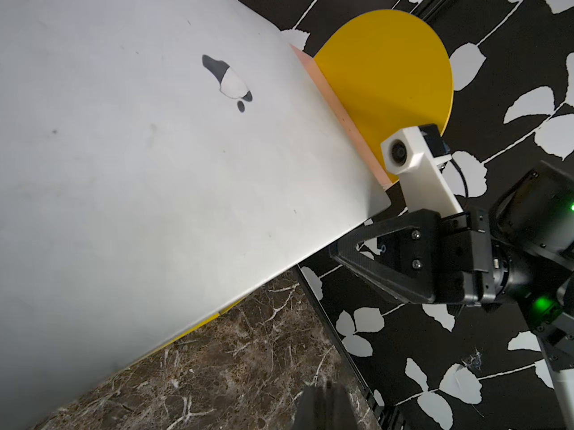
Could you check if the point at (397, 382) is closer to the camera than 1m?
Yep.
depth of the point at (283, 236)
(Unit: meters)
0.162m.
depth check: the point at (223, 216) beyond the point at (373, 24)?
Nope.
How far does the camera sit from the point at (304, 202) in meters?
0.198m.
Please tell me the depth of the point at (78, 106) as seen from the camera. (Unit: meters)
0.118m.
